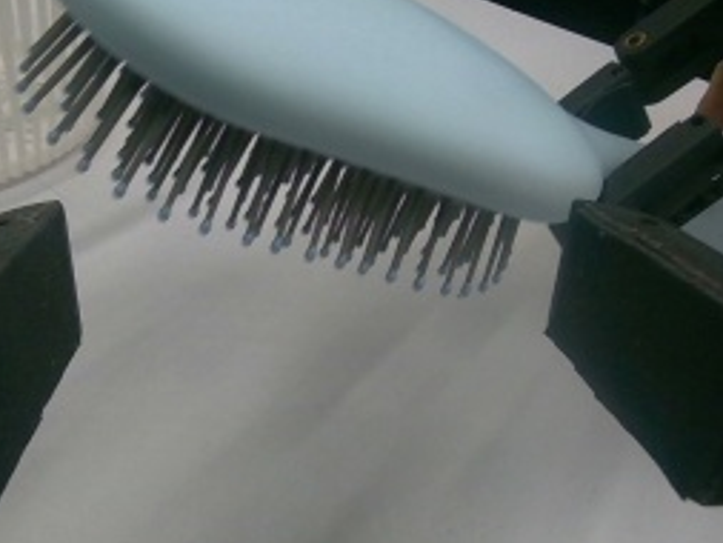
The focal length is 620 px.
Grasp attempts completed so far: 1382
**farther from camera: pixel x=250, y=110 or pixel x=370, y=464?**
pixel x=370, y=464

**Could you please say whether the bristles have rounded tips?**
Yes, they do.

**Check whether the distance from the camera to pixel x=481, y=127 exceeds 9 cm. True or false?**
true

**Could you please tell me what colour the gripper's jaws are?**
The gripper's jaws are black.

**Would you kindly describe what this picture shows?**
A light blue hairbrush with dark bristles is seen above a pale, whitish surface, with dark gripper parts at the left and right edges.

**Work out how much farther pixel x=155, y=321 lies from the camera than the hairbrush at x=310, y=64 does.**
approximately 10.3 cm

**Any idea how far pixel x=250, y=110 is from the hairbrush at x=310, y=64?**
approximately 1.1 cm

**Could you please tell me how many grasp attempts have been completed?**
1382 grasp attempts.

